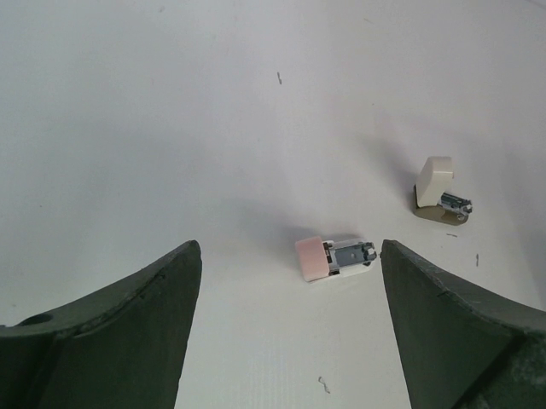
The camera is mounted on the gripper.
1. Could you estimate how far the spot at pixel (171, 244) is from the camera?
25 centimetres
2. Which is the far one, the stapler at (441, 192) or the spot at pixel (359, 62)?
the spot at pixel (359, 62)
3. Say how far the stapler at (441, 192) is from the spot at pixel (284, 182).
13 centimetres
